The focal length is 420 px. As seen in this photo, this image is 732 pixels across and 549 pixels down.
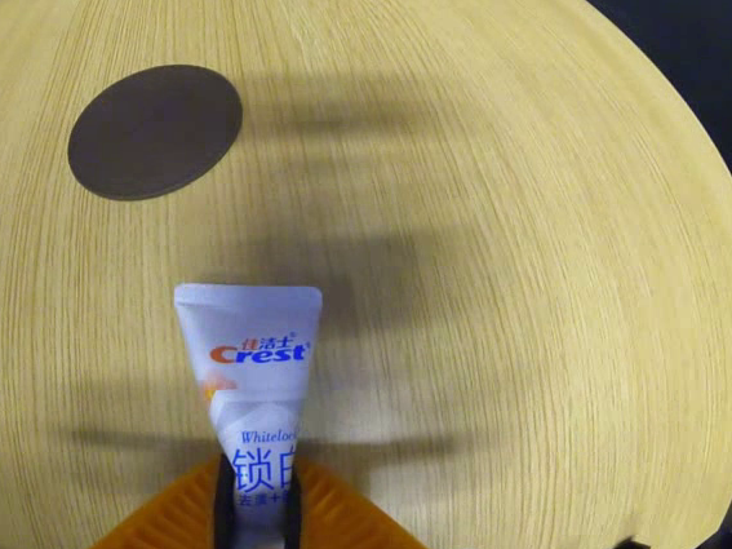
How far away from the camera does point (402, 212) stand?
0.523 feet

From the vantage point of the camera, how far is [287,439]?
11.3 cm

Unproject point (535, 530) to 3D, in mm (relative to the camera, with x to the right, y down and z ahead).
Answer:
(80, 114, 130)

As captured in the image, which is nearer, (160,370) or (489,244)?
(160,370)

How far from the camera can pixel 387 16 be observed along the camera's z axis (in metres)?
0.20

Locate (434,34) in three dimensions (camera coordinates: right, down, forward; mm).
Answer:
(50, -153, 198)

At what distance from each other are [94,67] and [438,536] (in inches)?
12.20

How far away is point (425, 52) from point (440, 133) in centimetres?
6.5

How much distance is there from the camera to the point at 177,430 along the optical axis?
0.12m

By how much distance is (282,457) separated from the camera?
112 mm

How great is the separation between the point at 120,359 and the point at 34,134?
150 mm

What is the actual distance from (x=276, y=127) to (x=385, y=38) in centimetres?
9.5

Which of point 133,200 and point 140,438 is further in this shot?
point 133,200

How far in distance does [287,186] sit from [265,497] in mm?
128

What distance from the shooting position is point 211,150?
6.22 inches

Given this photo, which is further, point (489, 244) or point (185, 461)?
point (489, 244)

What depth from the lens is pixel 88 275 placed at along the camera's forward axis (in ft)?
0.45

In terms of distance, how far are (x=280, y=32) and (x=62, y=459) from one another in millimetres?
258

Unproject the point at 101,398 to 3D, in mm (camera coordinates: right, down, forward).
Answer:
(-96, 54, 123)

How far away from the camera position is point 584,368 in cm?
15.1

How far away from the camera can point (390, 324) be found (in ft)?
0.48
